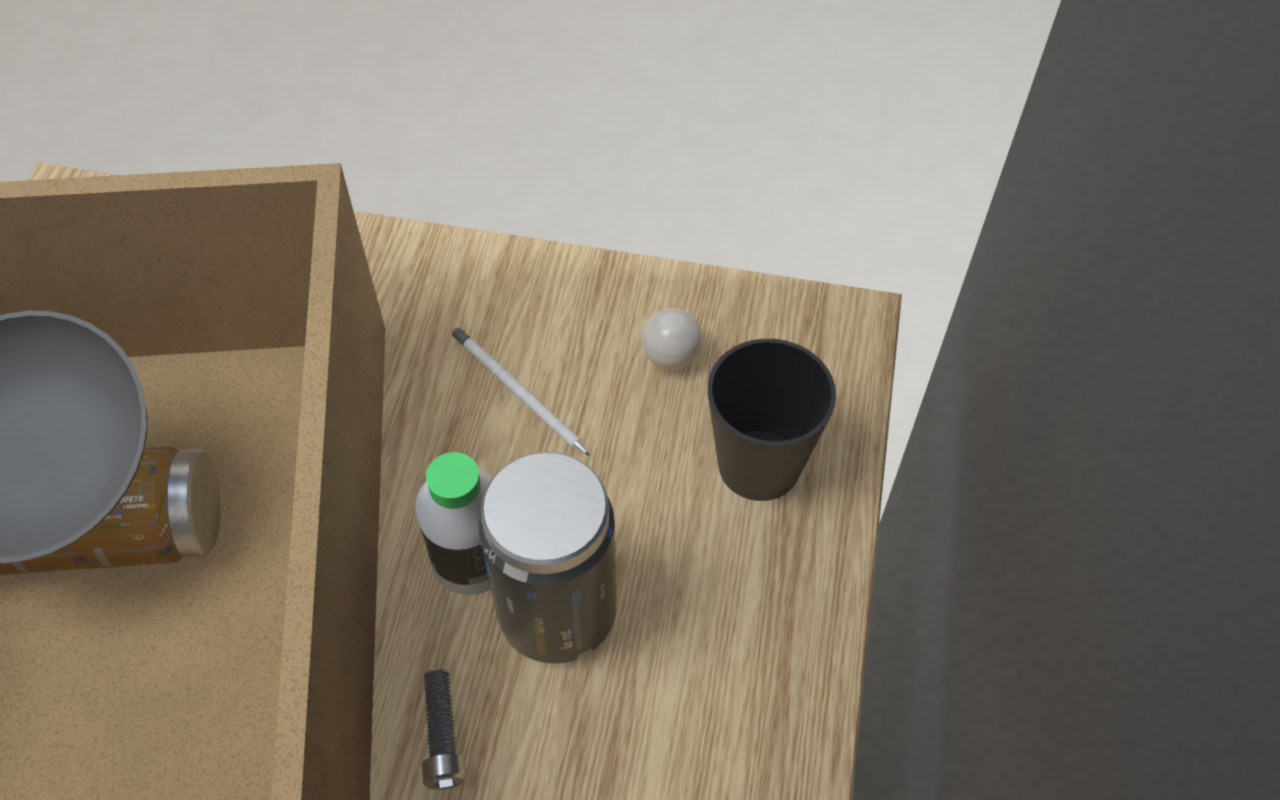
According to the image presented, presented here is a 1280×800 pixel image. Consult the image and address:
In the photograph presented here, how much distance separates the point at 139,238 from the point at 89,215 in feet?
0.107

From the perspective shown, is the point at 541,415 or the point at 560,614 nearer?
the point at 560,614

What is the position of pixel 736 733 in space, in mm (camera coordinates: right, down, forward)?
(57, 198, 762)

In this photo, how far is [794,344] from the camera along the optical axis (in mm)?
806

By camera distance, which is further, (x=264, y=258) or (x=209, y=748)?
(x=264, y=258)

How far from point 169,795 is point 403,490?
0.761ft

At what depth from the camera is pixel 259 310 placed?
0.873 m

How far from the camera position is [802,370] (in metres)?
0.815

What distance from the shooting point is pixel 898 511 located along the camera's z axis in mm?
1108

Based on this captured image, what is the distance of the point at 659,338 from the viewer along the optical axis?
874 millimetres

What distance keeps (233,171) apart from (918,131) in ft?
5.512

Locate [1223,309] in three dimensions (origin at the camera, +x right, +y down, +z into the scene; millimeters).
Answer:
(170, -26, 374)

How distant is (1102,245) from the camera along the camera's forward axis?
53.3 cm

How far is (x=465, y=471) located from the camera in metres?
0.735

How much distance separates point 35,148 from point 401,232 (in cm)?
154.3

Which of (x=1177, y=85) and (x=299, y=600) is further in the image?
(x=299, y=600)

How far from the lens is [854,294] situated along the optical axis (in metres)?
0.943
